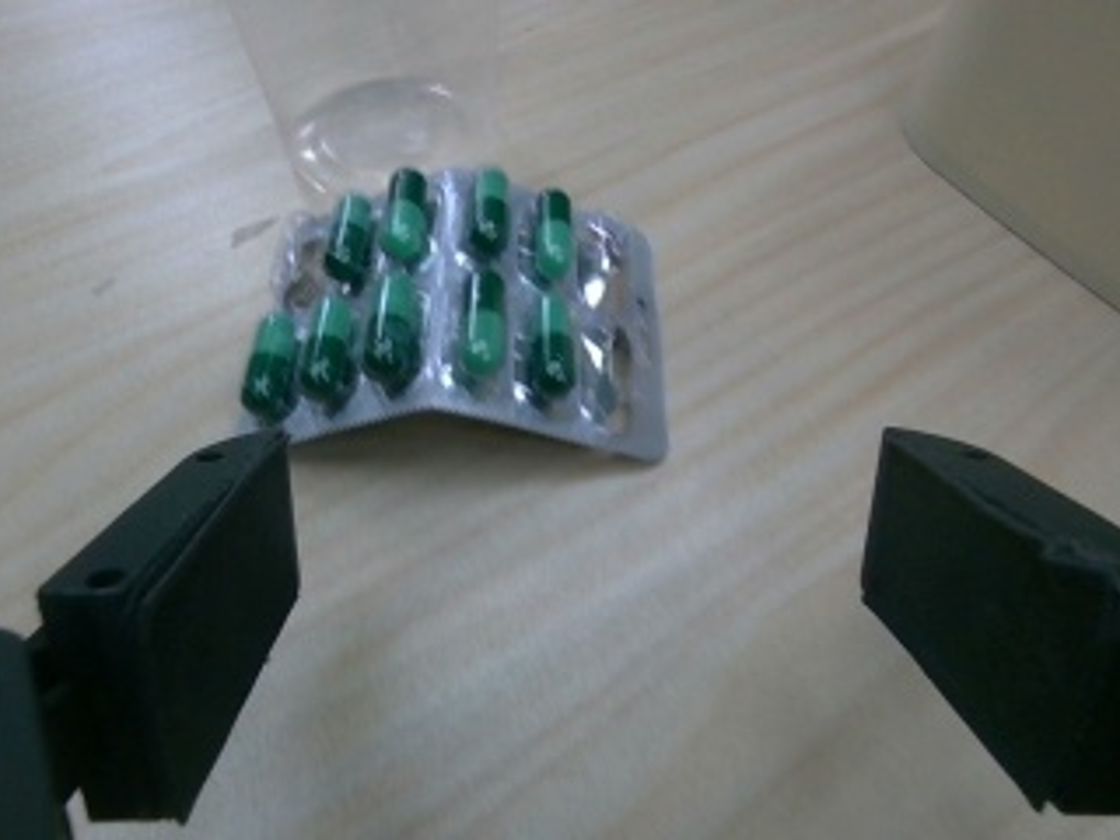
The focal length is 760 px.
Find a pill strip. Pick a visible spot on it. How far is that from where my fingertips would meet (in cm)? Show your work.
Where the fingertips would meet: at (593, 464), depth ≈ 11.2 cm
Pill strip: at (460, 316), depth ≈ 13.0 cm
Forward = object depth − fingertip depth = 13.0 − 11.2 = 1.8 cm
Right of the fingertips ≈ -2.1 cm
Down from the fingertips ≈ -2.4 cm
Straight-line distance = √(forward² + right² + down²) = √(1.8² + (-2.1)² + (-2.4)²) = 3.7 cm
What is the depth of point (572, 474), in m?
0.134
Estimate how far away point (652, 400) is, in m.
0.141
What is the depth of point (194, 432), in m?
0.138
